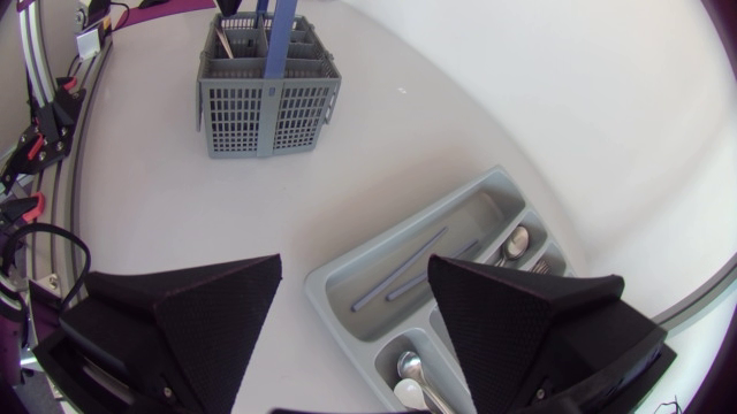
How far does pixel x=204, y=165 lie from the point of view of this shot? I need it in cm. ~28.2 cm.
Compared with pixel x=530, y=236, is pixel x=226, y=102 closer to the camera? Yes.
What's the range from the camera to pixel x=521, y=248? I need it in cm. ~34.9 cm.
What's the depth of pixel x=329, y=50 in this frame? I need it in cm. ~56.0 cm.
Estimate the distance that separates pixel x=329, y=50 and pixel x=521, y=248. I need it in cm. ~58.0 cm.
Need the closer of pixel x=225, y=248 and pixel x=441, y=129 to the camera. Pixel x=225, y=248.
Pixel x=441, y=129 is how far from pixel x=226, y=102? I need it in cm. ~40.8 cm.
